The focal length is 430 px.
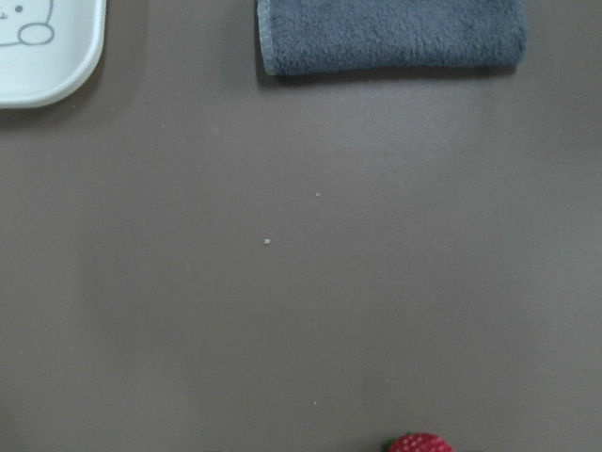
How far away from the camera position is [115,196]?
205 mm

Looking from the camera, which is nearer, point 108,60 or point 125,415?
point 125,415

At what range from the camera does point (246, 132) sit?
8.12 inches

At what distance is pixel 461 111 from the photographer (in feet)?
0.67

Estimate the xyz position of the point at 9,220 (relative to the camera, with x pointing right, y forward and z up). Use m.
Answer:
(-0.139, 0.207, 0.002)

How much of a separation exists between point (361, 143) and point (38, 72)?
0.16 metres

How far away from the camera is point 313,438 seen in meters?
0.19

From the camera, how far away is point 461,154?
7.87 inches

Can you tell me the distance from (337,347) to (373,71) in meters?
0.13

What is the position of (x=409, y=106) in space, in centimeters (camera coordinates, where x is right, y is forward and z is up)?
(5.1, 20.4, 5.5)

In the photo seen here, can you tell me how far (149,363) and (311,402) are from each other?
74mm

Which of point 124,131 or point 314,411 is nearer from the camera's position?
point 314,411

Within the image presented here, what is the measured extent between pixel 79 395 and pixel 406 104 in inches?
7.86

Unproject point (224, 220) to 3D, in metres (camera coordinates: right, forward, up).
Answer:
(-0.036, 0.201, 0.002)

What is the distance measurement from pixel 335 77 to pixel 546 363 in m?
0.16

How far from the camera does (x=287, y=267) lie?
197mm

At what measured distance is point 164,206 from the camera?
0.20 metres

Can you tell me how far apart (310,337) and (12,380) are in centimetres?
13.7

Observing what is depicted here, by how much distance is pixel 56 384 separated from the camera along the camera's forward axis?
0.20m

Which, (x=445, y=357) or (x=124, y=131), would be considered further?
(x=124, y=131)

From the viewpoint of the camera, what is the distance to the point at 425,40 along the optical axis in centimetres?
19.6
